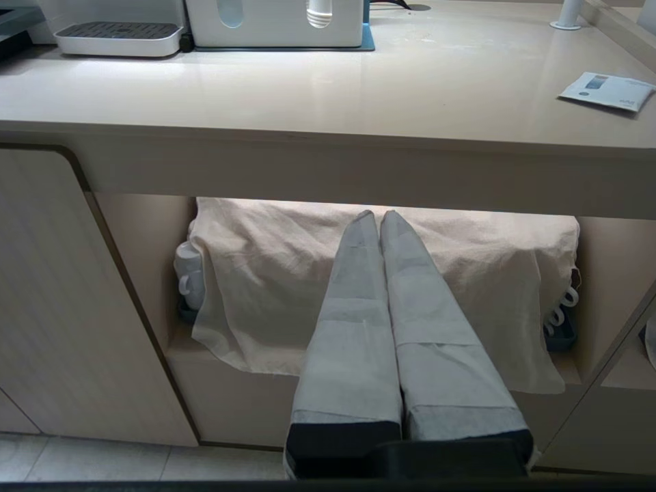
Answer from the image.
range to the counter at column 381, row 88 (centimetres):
61
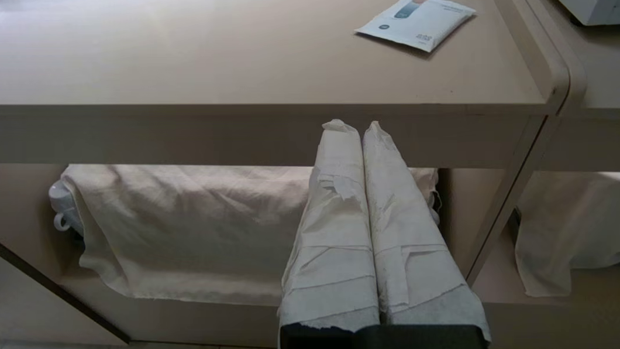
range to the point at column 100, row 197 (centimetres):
76
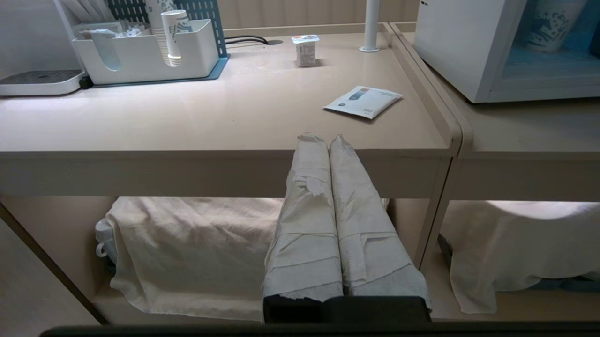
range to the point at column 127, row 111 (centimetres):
59
